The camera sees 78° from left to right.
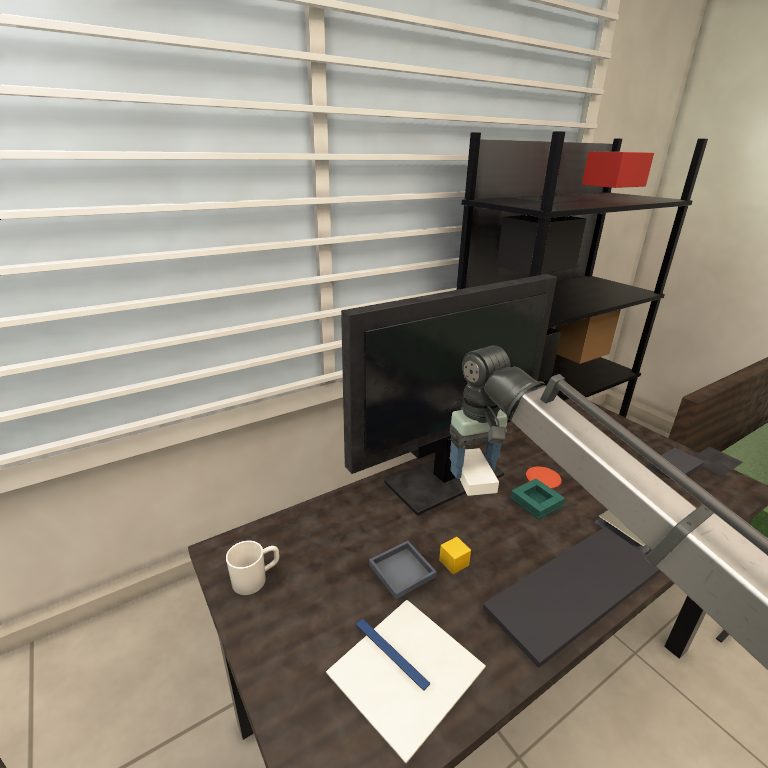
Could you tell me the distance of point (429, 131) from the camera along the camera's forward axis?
1737 mm

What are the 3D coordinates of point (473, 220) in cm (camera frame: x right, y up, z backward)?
(33.2, 60.6, -174.0)

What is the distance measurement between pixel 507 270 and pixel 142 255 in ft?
4.426

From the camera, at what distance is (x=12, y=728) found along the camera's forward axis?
143.0 cm

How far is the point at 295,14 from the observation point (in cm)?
135.6

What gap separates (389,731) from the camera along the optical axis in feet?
2.534

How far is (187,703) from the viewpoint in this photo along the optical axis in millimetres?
1503

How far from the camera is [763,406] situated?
2.205 m

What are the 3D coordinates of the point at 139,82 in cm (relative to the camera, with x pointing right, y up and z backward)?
(-63.7, 78.5, -122.3)

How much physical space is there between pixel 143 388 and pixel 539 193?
5.328ft

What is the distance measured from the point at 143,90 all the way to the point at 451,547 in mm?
1398

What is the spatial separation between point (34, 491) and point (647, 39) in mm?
3227

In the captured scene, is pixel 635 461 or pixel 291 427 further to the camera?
pixel 291 427

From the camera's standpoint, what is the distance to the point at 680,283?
280.5 cm

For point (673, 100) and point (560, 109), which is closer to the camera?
point (560, 109)

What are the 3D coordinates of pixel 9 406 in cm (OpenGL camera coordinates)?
(-107.4, -6.5, -134.6)

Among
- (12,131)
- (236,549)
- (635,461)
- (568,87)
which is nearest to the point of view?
(635,461)

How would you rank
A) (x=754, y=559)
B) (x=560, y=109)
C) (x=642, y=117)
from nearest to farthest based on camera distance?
(x=754, y=559), (x=560, y=109), (x=642, y=117)

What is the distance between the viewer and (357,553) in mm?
1115

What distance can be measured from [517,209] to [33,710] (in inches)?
86.40

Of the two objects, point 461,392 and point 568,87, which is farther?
point 568,87

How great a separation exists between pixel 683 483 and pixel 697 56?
293.8 centimetres

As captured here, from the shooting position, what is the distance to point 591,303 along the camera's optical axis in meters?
1.841
